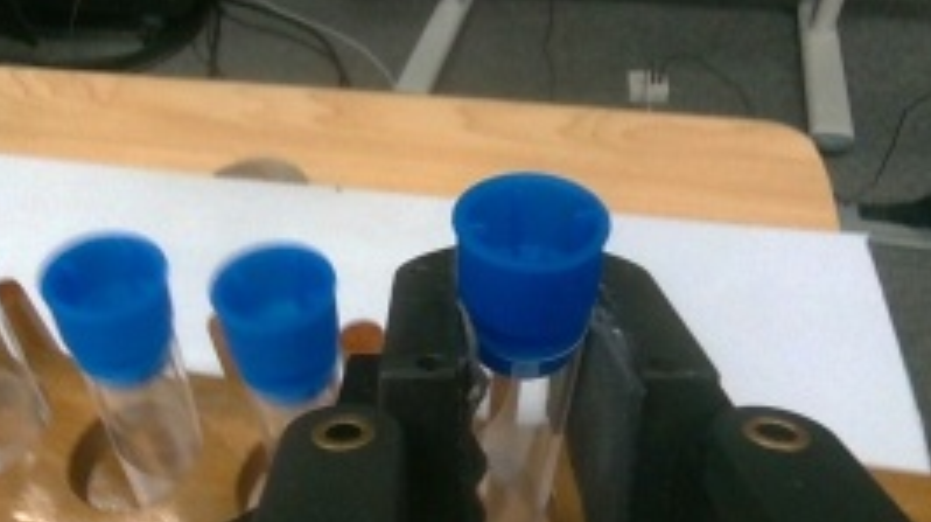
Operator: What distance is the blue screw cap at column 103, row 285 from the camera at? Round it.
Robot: Its depth is about 10 centimeters.
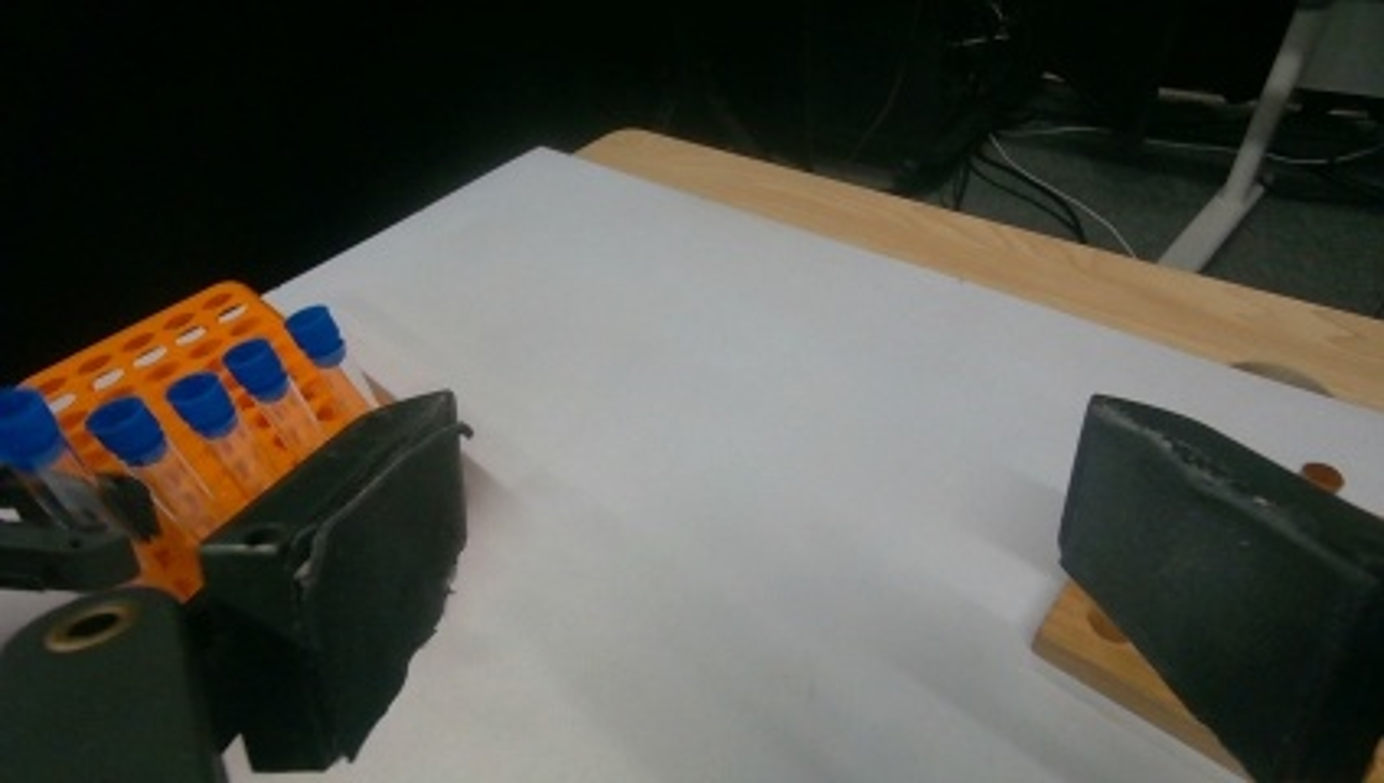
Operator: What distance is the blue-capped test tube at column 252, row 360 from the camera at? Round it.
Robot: Its depth is about 24 centimeters.
